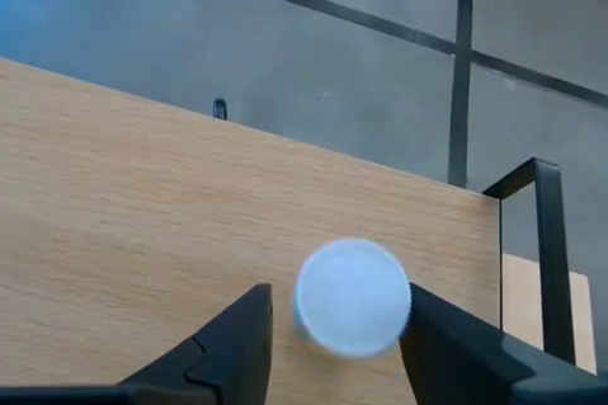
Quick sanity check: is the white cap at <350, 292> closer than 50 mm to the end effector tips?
Yes
